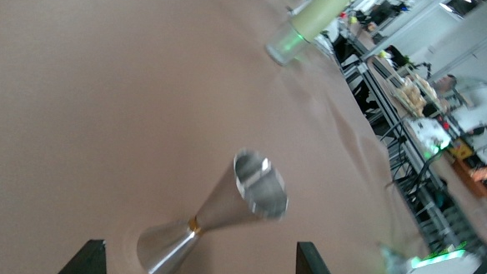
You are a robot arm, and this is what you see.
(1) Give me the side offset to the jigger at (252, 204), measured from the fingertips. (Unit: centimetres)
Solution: 2.8 cm right, roughly.
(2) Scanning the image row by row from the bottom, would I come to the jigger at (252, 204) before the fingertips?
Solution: No.
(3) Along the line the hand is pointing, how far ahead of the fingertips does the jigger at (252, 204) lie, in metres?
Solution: About 0.030 m, forward only.
